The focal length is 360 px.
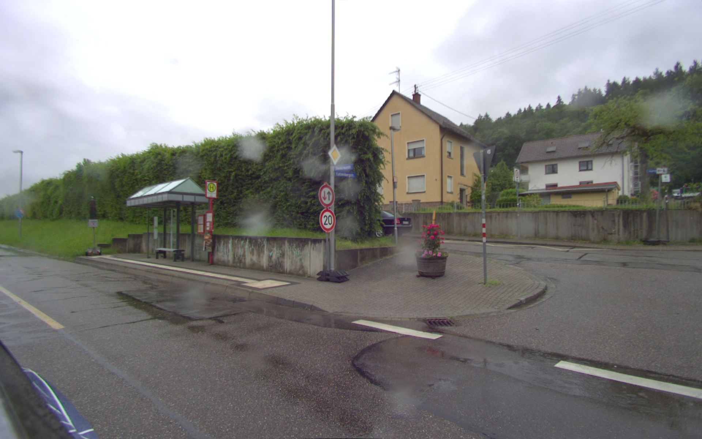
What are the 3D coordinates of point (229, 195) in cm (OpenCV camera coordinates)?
(-537, -101, 1684)

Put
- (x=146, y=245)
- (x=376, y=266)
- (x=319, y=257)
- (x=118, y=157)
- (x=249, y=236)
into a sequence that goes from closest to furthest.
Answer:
(x=319, y=257) < (x=376, y=266) < (x=249, y=236) < (x=146, y=245) < (x=118, y=157)

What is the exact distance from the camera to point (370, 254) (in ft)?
36.6

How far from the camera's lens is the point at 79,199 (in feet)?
98.8

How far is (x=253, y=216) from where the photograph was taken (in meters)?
15.5

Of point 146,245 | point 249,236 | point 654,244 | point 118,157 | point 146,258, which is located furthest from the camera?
point 118,157

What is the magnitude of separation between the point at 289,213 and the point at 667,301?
10830mm

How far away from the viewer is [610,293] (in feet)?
22.3

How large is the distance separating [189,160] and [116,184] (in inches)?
349

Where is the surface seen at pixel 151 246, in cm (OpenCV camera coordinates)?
(-975, 137, 1837)

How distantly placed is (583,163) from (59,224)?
213ft

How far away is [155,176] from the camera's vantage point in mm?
20375

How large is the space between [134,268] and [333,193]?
8513mm

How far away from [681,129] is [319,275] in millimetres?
20800

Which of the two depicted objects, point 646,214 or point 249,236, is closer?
point 249,236

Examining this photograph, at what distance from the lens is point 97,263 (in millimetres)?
15429

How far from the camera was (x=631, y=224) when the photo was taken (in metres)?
14.4

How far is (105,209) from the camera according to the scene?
26.9m

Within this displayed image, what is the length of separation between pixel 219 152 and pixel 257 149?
2343 millimetres

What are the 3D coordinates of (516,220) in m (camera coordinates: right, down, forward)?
(7.87, 0.09, 16.83)

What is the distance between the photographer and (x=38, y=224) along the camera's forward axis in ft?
125

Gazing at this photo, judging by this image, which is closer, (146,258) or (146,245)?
(146,258)

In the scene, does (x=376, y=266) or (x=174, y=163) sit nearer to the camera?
(x=376, y=266)
